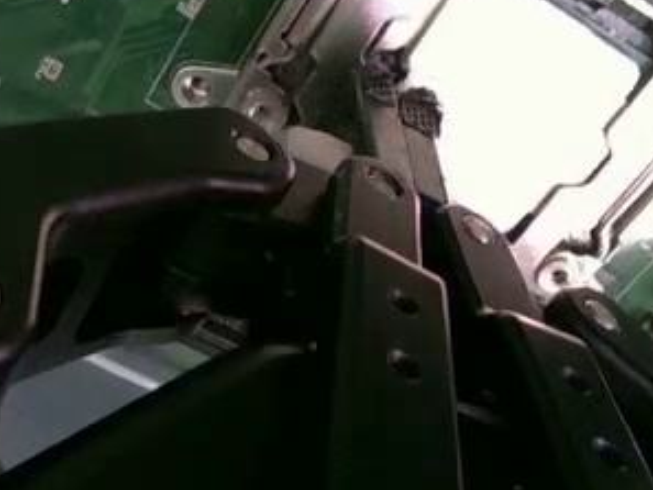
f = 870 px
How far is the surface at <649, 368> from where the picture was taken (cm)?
About 11.2 cm.

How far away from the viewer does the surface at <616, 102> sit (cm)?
About 15.8 cm.

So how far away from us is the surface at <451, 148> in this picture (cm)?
About 16.2 cm.

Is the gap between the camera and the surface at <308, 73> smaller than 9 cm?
No.

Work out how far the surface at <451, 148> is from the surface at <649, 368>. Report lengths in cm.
About 6.2 cm.

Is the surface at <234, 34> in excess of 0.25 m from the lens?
No.

